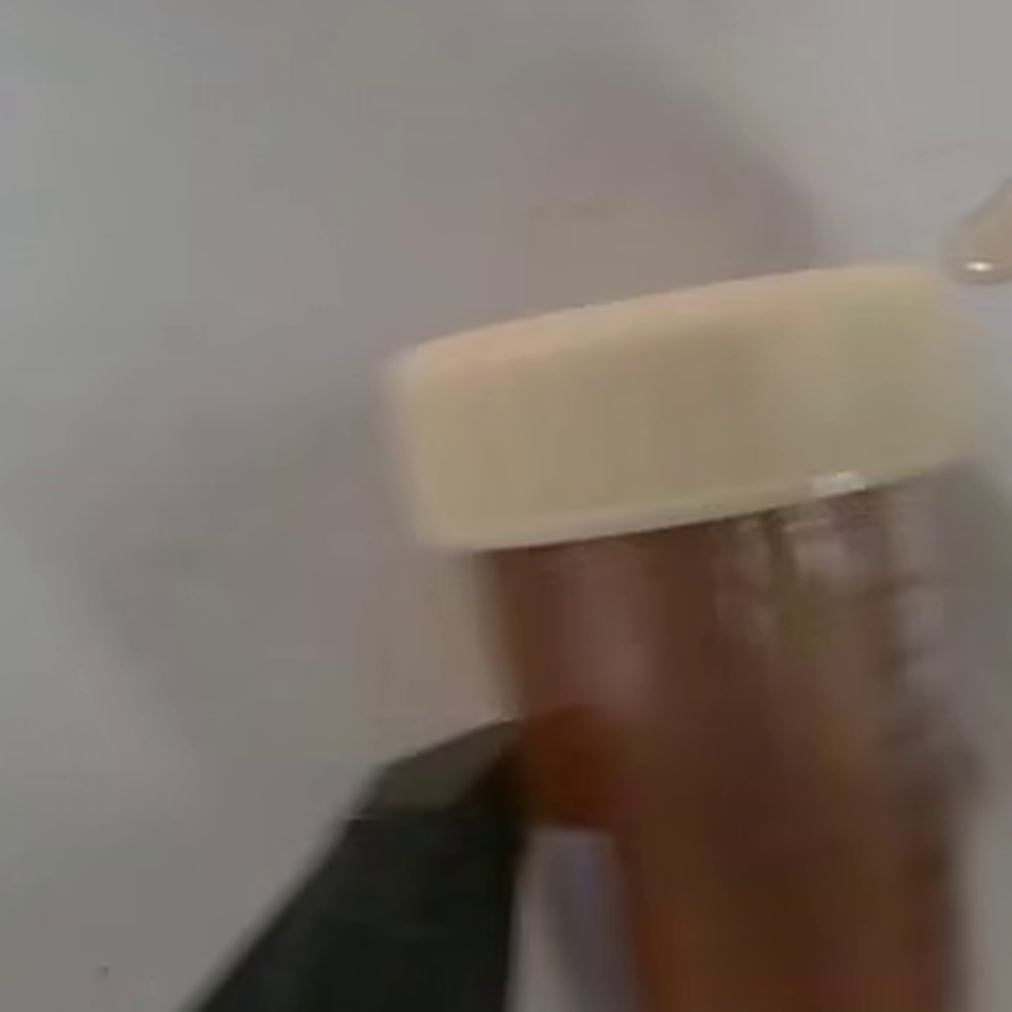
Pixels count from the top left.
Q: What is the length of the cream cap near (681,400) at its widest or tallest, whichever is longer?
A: 37 mm
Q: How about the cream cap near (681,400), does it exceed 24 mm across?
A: Nope
